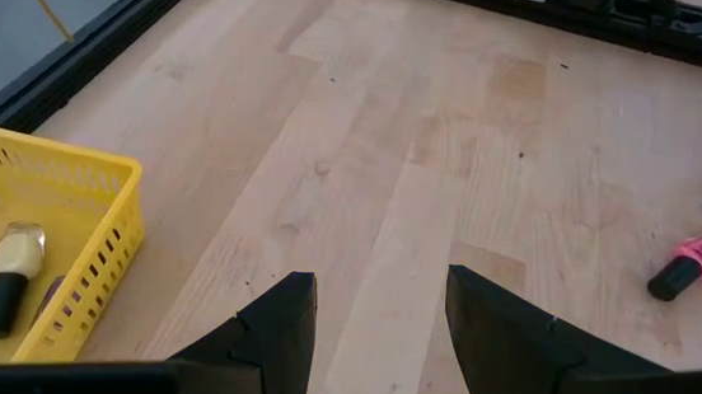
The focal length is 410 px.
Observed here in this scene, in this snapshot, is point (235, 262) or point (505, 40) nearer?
point (235, 262)

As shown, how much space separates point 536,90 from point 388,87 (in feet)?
0.423

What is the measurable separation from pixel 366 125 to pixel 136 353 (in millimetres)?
213

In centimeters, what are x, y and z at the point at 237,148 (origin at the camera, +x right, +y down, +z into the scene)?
(-8.1, -3.5, 29.3)

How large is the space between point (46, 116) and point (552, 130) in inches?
15.03

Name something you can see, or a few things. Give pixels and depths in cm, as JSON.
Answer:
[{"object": "cream bottle", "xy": [8, 266], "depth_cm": 20.8}, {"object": "pink bottle", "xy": [688, 266], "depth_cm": 25.3}]

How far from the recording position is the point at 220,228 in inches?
10.04

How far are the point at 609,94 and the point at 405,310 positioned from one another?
0.922 feet

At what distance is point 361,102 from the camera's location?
33.1 cm

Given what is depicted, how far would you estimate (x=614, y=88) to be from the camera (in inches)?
14.57

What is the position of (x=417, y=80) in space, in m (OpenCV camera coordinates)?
(0.056, -0.098, 0.352)

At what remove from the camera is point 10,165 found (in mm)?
222

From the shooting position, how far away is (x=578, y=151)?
1.056 feet

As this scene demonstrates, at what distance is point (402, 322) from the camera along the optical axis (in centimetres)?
23.2

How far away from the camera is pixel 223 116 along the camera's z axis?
0.309m

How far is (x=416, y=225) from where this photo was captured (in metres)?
0.269

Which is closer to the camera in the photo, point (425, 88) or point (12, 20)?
point (425, 88)

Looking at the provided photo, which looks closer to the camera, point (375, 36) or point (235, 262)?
point (235, 262)
